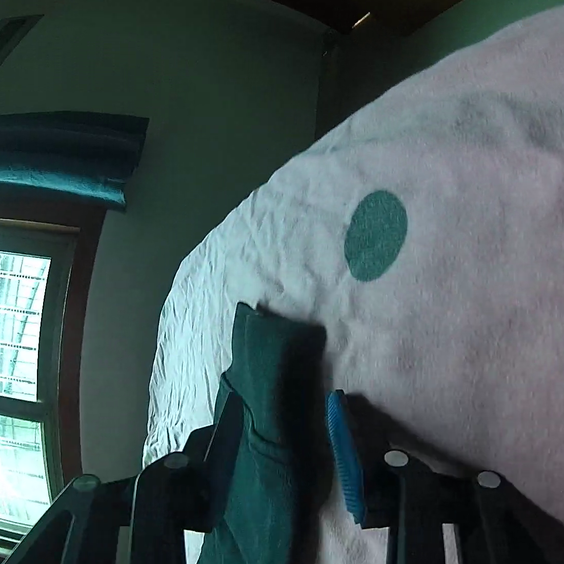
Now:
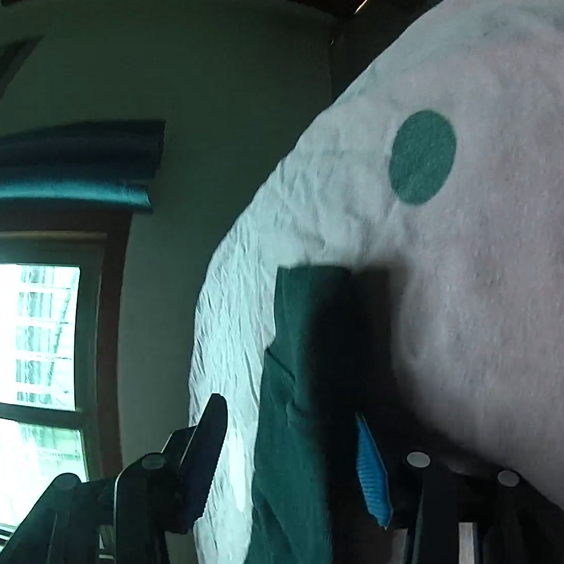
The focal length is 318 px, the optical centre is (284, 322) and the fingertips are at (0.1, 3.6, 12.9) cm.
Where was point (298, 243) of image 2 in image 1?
[259, 282]
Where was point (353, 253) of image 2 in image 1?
[305, 308]
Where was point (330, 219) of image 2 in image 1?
[290, 269]
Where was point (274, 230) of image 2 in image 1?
[240, 262]
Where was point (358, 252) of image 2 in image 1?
[310, 309]
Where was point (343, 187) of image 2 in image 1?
[305, 242]
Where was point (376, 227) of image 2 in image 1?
[327, 291]
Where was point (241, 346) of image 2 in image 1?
[202, 361]
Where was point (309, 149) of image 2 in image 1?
[280, 191]
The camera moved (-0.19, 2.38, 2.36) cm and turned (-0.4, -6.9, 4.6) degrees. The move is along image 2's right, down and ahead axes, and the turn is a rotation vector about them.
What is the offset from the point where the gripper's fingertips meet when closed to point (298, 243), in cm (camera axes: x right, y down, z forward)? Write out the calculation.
Same point in image 1: (259, 282)
Lens distortion: small
Corrected for the turn = (259, 282) rotated by (0.4, 6.9, -4.6) degrees = (294, 280)
Shift in y = 280 - 243 = 37 px
Pixels from centre = 280 - 322 = -42 px
Depth = (focal length * move down - pixels from centre * move ahead) / shift = (318 * 2.38 - (-42) * 2.36) / 37 = (756.84 - (-99.12)) / 37 = 855.96 / 37 = 23.1 cm
Right of the camera ~ 1.0 cm
Down from the camera ~ -5.9 cm
Offset = (right, down, depth) - fingertips = (1.0, -5.9, 23.1) - (0.1, 3.6, 12.9) = (0.9, -9.5, 10.2) cm
Would closing now pinch that exact spot? no
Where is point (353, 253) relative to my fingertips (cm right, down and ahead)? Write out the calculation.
Same point in image 1: (305, 308)
Lens distortion: small
Corrected for the turn = (305, 308) rotated by (0.4, 6.9, -4.6) degrees = (343, 302)
Shift in y = 302 - 253 = 49 px
Pixels from centre = 302 - 322 = -20 px
Depth = (focal length * move down - pixels from centre * move ahead) / shift = (318 * 2.38 - (-20) * 2.36) / 49 = (756.84 - (-47.2)) / 49 = 804.04 / 49 = 16.4 cm
Right of the camera = (x - centre x) * depth / focal length = (353 - 284) * 16.4 / 318 = 3.6 cm
Down from the camera = (y - centre y) * depth / focal length = (253 - 322) * 16.4 / 318 = -3.6 cm
Offset = (right, down, depth) - fingertips = (3.6, -3.6, 16.4) - (0.1, 3.6, 12.9) = (3.5, -7.2, 3.5) cm
Would closing now pinch that exact spot? no
